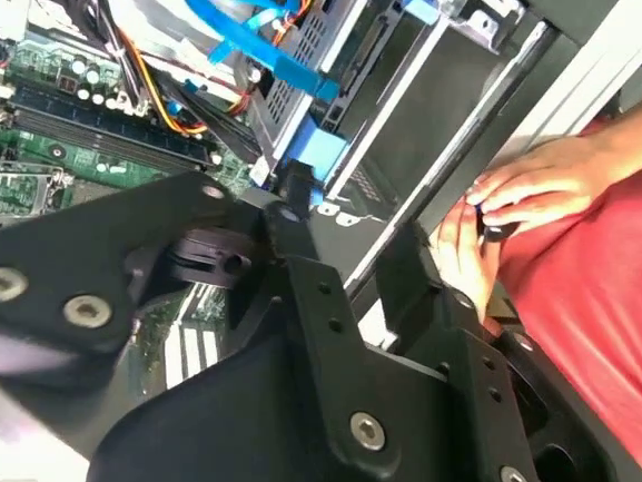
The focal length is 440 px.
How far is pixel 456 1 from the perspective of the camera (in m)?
0.199

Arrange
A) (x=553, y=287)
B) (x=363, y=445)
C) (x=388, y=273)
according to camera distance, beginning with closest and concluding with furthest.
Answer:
(x=363, y=445) → (x=388, y=273) → (x=553, y=287)

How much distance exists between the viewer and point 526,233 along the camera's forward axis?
0.724 m

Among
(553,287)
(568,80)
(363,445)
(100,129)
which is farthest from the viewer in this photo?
(553,287)

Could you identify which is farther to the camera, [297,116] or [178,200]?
[297,116]

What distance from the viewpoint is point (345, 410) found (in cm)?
6.4

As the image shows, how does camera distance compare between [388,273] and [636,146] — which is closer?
[388,273]

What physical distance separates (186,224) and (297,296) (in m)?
0.031

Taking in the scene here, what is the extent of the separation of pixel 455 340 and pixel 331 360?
0.038m

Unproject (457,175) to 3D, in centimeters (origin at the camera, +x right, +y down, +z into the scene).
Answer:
(7.6, -3.7, 24.6)

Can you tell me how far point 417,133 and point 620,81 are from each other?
34.2cm

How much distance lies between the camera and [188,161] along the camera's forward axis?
0.354 m

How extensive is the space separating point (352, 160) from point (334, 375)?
18.6cm

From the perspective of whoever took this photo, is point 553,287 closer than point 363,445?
No

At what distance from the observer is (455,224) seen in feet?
1.641

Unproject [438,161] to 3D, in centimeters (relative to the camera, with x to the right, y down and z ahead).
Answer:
(6.5, -4.4, 24.4)

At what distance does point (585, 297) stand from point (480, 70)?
0.511m

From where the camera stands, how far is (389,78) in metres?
0.218

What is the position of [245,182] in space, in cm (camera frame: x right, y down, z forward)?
(-6.7, -5.3, 39.3)

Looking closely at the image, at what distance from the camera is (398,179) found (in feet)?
0.987

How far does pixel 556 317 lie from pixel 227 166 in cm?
54.8

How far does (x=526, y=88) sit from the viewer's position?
22.0 centimetres

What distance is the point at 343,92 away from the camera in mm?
217
